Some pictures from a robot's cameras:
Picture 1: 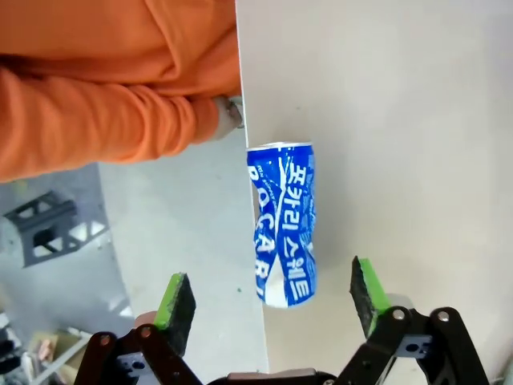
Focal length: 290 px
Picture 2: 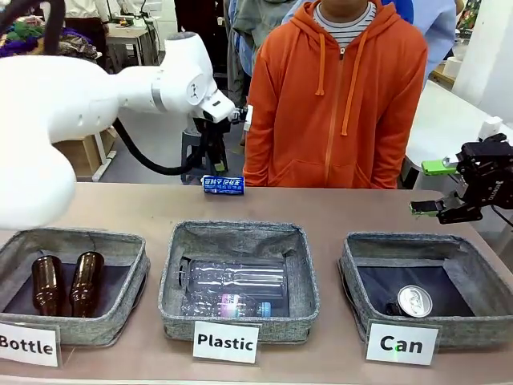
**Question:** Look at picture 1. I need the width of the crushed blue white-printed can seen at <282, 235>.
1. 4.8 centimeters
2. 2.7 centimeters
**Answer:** 1. 4.8 centimeters

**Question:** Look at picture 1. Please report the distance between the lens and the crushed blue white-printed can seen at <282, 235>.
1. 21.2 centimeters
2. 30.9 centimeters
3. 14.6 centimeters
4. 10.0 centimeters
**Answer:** 1. 21.2 centimeters

